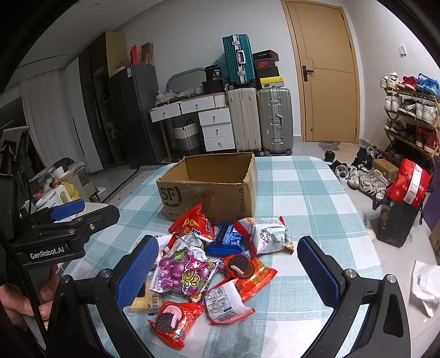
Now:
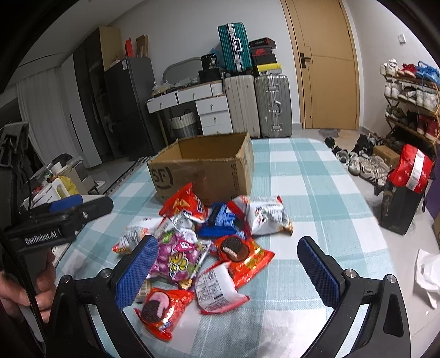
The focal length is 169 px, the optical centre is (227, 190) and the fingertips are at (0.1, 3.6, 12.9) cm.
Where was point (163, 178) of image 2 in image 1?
[172, 196]
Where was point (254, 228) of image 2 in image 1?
[259, 249]
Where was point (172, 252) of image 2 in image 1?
[185, 270]
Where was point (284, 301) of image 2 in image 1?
[285, 313]
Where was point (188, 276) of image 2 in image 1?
[199, 290]
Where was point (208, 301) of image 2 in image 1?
[218, 313]
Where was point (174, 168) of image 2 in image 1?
[184, 189]
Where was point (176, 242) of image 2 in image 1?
[189, 261]
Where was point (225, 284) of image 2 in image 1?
[233, 298]
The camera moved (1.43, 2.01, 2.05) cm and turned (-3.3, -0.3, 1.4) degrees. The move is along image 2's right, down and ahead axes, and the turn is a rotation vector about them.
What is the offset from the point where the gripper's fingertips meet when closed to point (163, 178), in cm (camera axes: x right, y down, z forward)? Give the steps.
Same point in image 1: (172, 196)
Lens distortion: too large to triangulate
Depth by eye ≈ 31.6 cm
Right of the camera ≈ -12.6 cm
Down from the camera ≈ -2.5 cm
From the fingertips = (right, down, depth) - fingertips = (-12.6, -2.5, 31.6) - (0.1, 3.6, 12.9) = (-12.7, -6.1, 18.7) cm
Between the fingers? no
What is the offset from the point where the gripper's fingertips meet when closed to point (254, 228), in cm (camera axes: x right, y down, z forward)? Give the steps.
Same point in image 1: (259, 249)
Lens distortion: too large to triangulate
Depth by eye ≈ 21.6 cm
Right of the camera ≈ 3.5 cm
Down from the camera ≈ 5.0 cm
From the fingertips = (right, down, depth) - fingertips = (3.5, 5.0, 21.6) - (0.1, 3.6, 12.9) = (3.4, 1.4, 8.7) cm
Between the fingers? no
